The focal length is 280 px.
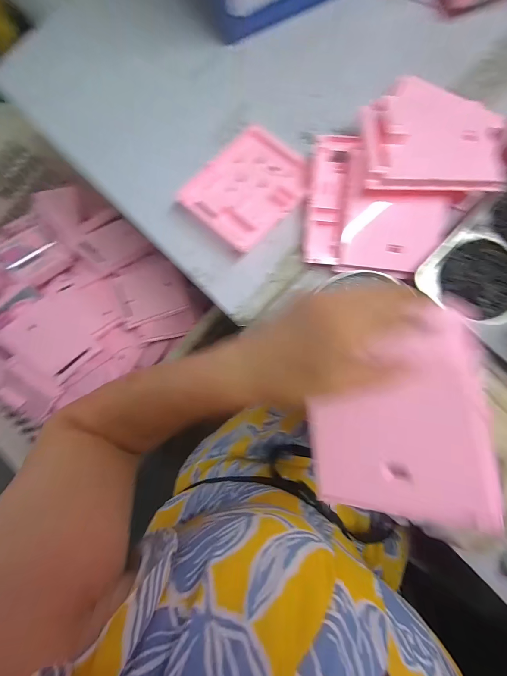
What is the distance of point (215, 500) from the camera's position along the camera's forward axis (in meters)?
0.361

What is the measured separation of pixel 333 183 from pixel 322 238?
0.073 meters

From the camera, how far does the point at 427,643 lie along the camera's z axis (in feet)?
0.693

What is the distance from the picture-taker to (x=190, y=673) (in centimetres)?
13.9

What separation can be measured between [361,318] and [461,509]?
0.153 metres

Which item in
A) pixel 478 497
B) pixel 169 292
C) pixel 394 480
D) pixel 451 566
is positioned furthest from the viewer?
pixel 169 292

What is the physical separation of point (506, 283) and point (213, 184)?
1.280ft

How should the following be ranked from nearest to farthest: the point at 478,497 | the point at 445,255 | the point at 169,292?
the point at 478,497 < the point at 445,255 < the point at 169,292

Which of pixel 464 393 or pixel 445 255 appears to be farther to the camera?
pixel 445 255

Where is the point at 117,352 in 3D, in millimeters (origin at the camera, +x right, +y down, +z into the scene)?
(-340, 35, 710)

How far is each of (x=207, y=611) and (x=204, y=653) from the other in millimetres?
17

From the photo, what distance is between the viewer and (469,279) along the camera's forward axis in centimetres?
33.9

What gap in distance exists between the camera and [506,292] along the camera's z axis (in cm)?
33.8

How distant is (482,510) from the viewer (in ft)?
0.632

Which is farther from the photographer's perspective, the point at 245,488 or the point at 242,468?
the point at 242,468

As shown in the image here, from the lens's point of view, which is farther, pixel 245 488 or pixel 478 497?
pixel 245 488

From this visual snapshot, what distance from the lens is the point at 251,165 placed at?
1.312ft

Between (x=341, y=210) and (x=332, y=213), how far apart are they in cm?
1.2

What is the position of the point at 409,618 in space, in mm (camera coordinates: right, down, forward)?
(122, 218, 221)

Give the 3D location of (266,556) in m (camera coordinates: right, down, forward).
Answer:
(0.009, 0.158, 0.205)

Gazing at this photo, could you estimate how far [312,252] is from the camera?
14.58 inches

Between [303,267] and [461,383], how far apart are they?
9.18 inches

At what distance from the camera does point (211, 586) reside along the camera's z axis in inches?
6.96
